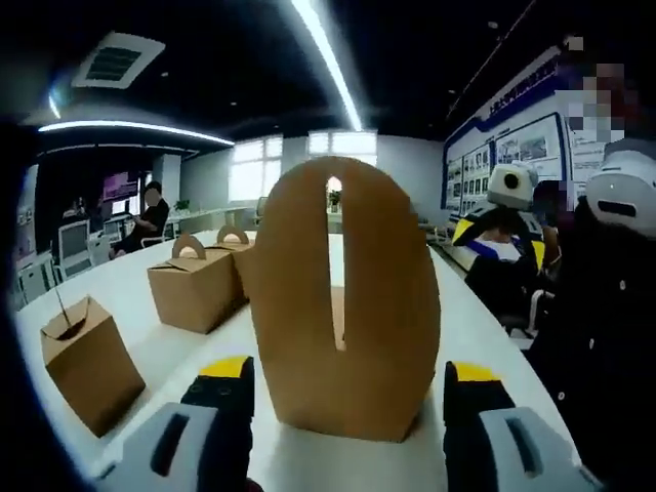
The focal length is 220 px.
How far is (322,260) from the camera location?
0.258 ft

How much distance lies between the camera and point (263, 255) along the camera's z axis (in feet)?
0.266

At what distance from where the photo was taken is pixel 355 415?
108 millimetres

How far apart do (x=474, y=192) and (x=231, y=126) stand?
15.527 feet

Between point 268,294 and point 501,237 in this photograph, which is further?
point 501,237

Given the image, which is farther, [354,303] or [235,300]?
[235,300]

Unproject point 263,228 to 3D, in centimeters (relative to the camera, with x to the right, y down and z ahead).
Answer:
(-3.0, -1.3, 7.7)

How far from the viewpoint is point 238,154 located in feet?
14.606

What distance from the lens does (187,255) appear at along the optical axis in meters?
0.247

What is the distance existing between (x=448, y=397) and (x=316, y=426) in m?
0.095

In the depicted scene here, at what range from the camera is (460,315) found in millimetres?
293

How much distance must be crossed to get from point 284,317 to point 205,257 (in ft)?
0.713

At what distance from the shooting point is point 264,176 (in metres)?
4.564

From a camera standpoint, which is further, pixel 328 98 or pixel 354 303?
pixel 328 98

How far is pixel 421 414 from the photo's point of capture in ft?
0.450

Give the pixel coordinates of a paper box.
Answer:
(343, 308)

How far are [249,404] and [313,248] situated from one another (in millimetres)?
76

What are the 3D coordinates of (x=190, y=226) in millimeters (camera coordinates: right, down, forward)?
(-2983, -704, 3391)
